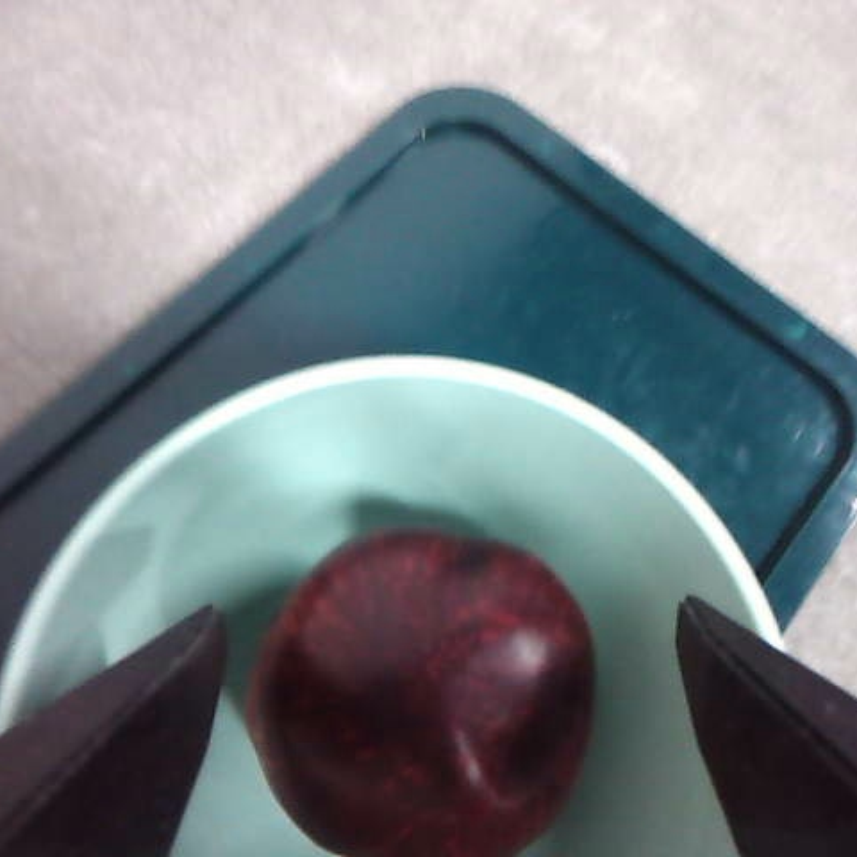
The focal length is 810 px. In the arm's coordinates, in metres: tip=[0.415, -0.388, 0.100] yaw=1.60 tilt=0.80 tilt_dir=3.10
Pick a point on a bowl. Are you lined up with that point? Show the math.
Bowl: pixel (340, 450)
Going straight down, the gripper lands at: (457, 637)
Gap right in the picture ~ -0.022 m
Gap up in the picture ~ 0.040 m
Picture right, in the arm's axes = (cos(yaw), sin(yaw)) = (cos(1.60), sin(1.60)) = (-0.029, 1.000)
Picture up, in the arm's axes = (-sin(yaw), cos(yaw)) = (-1.000, -0.029)
Move = gap right * picture right + gap up * picture up = -0.022 * (-0.029, 1.000) + 0.040 * (-1.000, -0.029) = (-0.039, -0.023) m
Goal = tip + move = (0.415, -0.388) + (-0.039, -0.023) = (0.376, -0.411) m
Distance to move = sqrt((-0.039)**2 + (-0.023)**2) = 0.045 m
Lined up (within 0.02 m)? 0.045 >= 0.02, so no
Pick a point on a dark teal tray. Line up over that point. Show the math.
Dark teal tray: pixel (466, 232)
Going straight down, the gripper lands at: (457, 637)
Gap right in the picture ~ 0.006 m
Gap up in the picture ~ 0.118 m
Picture right, in the arm's axes = (cos(yaw), sin(yaw)) = (cos(1.60), sin(1.60)) = (-0.029, 1.000)
Picture up, in the arm's axes = (-sin(yaw), cos(yaw)) = (-1.000, -0.029)
Move = gap right * picture right + gap up * picture up = 0.006 * (-0.029, 1.000) + 0.118 * (-1.000, -0.029) = (-0.118, 0.003) m
Goal = tip + move = (0.415, -0.388) + (-0.118, 0.003) = (0.297, -0.385) m
Distance to move = sqrt((-0.118)**2 + 0.003**2) = 0.118 m
Lined up to begin with (within 0.02 m)? 0.118 >= 0.02, so no
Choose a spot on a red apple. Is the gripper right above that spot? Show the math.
Red apple: pixel (418, 706)
Going straight down, the gripper lands at: (457, 637)
Gap right in the picture ~ -0.005 m
Gap up in the picture ~ -0.011 m
Picture right, in the arm's axes = (cos(yaw), sin(yaw)) = (cos(1.60), sin(1.60)) = (-0.029, 1.000)
Picture up, in the arm's axes = (-sin(yaw), cos(yaw)) = (-1.000, -0.029)
Move = gap right * picture right + gap up * picture up = -0.005 * (-0.029, 1.000) + (-0.011) * (-1.000, -0.029) = (0.011, -0.005) m
Goal = tip + move = (0.415, -0.388) + (0.011, -0.005) = (0.426, -0.393) m
Distance to move = sqrt(0.011**2 + (-0.005)**2) = 0.012 m
Lined up (within 0.02 m)? 0.012 < 0.02, so yes
